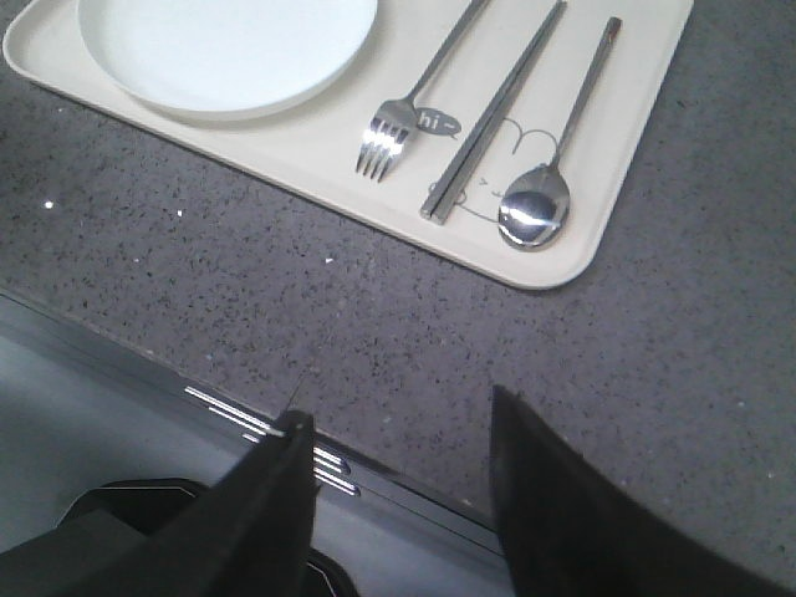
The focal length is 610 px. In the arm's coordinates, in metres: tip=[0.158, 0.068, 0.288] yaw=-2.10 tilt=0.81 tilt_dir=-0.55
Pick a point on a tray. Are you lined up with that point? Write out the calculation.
Tray: pixel (302, 149)
Going straight down, the gripper lands at: (397, 571)
Offset right in the picture ≈ -0.053 m
Offset up in the picture ≈ 0.206 m
Picture right, in the arm's axes = (cos(yaw), sin(yaw)) = (cos(-2.10), sin(-2.10)) = (-0.505, -0.863)
Picture up, in the arm's axes = (-sin(yaw), cos(yaw)) = (0.863, -0.505)
Move = offset right × picture right + offset up × picture up = -0.053 × (-0.505, -0.863) + 0.206 × (0.863, -0.505) = (0.205, -0.058) m
Goal = tip + move = (0.158, 0.068) + (0.205, -0.058) = (0.363, 0.010) m
Length of the move = √(0.205² + (-0.058)²) = 0.213 m
Lined up (within 0.02 m)? 0.213 ≥ 0.02, so no
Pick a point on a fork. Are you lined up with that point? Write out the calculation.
Fork: pixel (393, 123)
Going straight down, the gripper lands at: (397, 571)
Offset right in the picture ≈ -0.001 m
Offset up in the picture ≈ 0.215 m
Picture right, in the arm's axes = (cos(yaw), sin(yaw)) = (cos(-2.10), sin(-2.10)) = (-0.505, -0.863)
Picture up, in the arm's axes = (-sin(yaw), cos(yaw)) = (0.863, -0.505)
Move = offset right × picture right + offset up × picture up = -0.001 × (-0.505, -0.863) + 0.215 × (0.863, -0.505) = (0.186, -0.108) m
Goal = tip + move = (0.158, 0.068) + (0.186, -0.108) = (0.344, -0.040) m
Length of the move = √(0.186² + (-0.108)²) = 0.215 m
Lined up (within 0.02 m)? 0.215 ≥ 0.02, so no
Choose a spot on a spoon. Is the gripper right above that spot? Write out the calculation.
Spoon: pixel (535, 205)
Going straight down, the gripper lands at: (397, 571)
Offset right in the picture ≈ 0.076 m
Offset up in the picture ≈ 0.160 m
Picture right, in the arm's axes = (cos(yaw), sin(yaw)) = (cos(-2.10), sin(-2.10)) = (-0.505, -0.863)
Picture up, in the arm's axes = (-sin(yaw), cos(yaw)) = (0.863, -0.505)
Move = offset right × picture right + offset up × picture up = 0.076 × (-0.505, -0.863) + 0.160 × (0.863, -0.505) = (0.100, -0.146) m
Goal = tip + move = (0.158, 0.068) + (0.100, -0.146) = (0.258, -0.078) m
Length of the move = √(0.100² + (-0.146)²) = 0.177 m
Lined up (within 0.02 m)? 0.177 ≥ 0.02, so no
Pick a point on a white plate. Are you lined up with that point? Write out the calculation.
White plate: pixel (200, 59)
Going straight down, the gripper lands at: (397, 571)
Offset right in the picture ≈ -0.120 m
Offset up in the picture ≈ 0.272 m
Picture right, in the arm's axes = (cos(yaw), sin(yaw)) = (cos(-2.10), sin(-2.10)) = (-0.505, -0.863)
Picture up, in the arm's axes = (-sin(yaw), cos(yaw)) = (0.863, -0.505)
Move = offset right × picture right + offset up × picture up = -0.120 × (-0.505, -0.863) + 0.272 × (0.863, -0.505) = (0.295, -0.034) m
Goal = tip + move = (0.158, 0.068) + (0.295, -0.034) = (0.453, 0.034) m
Length of the move = √(0.295² + (-0.034)²) = 0.297 m
Lined up (within 0.02 m)? 0.297 ≥ 0.02, so no
